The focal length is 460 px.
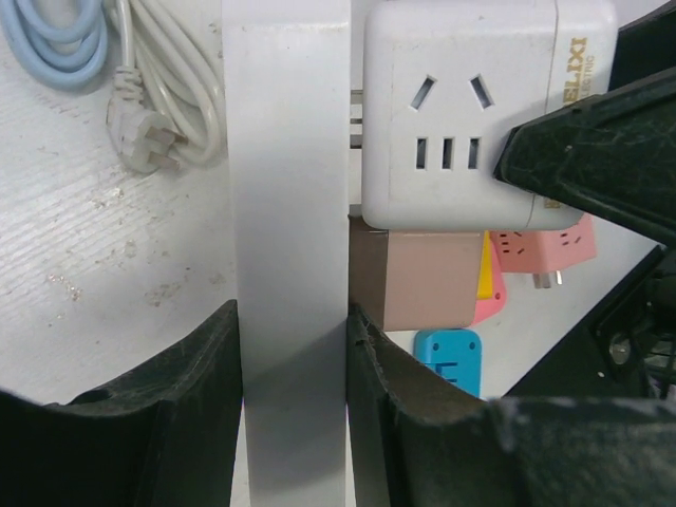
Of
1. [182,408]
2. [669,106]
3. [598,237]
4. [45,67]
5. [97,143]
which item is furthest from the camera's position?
[598,237]

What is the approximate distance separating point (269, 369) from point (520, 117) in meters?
0.09

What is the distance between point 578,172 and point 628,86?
2.0 centimetres

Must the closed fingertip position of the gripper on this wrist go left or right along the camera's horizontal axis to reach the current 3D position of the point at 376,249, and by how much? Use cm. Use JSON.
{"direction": "right", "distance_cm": 2.6}

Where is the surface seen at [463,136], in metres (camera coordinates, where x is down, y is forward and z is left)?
(-0.028, 0.112, -0.030)

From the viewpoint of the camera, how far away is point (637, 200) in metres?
0.10

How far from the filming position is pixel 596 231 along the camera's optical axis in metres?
0.46

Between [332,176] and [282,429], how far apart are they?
0.08 m

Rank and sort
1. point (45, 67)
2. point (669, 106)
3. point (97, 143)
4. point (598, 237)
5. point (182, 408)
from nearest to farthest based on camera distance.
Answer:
point (182, 408), point (669, 106), point (45, 67), point (97, 143), point (598, 237)

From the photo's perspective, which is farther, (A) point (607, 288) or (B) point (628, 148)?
(A) point (607, 288)

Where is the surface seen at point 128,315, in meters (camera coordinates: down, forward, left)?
(0.036, 0.261, 0.124)

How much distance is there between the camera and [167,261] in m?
0.27

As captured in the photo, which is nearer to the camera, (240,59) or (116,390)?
(116,390)

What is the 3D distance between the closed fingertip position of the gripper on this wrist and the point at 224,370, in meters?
0.04

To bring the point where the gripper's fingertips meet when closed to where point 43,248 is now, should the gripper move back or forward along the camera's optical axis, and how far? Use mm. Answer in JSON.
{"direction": "forward", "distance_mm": 93}

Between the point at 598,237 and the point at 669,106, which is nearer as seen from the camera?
the point at 669,106

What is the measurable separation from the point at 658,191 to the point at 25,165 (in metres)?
0.28

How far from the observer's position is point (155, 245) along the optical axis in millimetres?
269

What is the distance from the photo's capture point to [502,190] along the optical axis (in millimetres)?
117

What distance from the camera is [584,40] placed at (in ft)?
0.34

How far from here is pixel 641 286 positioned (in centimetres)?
47.8

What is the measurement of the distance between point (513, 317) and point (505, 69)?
1.092 feet

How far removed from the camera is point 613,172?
0.10 metres

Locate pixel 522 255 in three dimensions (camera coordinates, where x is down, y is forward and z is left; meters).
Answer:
(0.001, 0.354, -0.139)

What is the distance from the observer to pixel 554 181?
10.6 centimetres

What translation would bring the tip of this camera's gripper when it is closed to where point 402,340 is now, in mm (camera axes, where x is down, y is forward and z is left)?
(47, 201, -62)

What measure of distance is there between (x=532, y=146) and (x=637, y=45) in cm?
8.1
